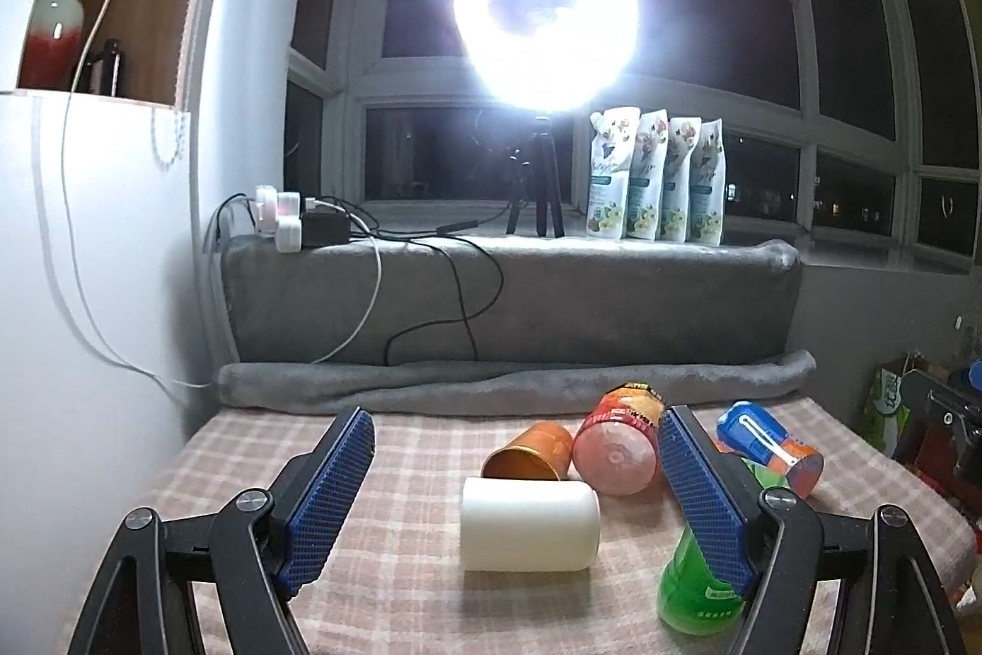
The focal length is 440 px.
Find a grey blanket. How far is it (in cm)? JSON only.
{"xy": [427, 387], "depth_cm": 50.7}
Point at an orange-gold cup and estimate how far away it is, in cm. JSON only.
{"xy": [542, 451], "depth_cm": 33.8}
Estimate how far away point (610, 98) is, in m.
1.208
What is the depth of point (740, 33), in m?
1.192
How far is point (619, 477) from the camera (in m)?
0.362
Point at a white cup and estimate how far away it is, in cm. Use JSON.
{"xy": [518, 525], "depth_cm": 26.3}
